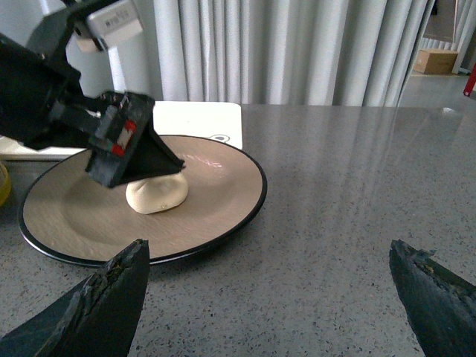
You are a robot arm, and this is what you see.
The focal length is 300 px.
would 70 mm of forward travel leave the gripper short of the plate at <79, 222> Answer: yes
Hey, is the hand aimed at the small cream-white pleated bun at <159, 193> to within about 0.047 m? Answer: no
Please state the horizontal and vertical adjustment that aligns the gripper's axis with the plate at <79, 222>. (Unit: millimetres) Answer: left by 150 mm, down by 94 mm
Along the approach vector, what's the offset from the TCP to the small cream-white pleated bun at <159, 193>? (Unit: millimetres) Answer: 157 mm
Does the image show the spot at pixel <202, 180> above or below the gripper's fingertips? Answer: above
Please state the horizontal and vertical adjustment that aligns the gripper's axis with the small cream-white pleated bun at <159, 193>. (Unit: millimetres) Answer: left by 82 mm, down by 78 mm
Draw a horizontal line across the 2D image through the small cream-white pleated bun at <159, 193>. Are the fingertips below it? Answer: yes
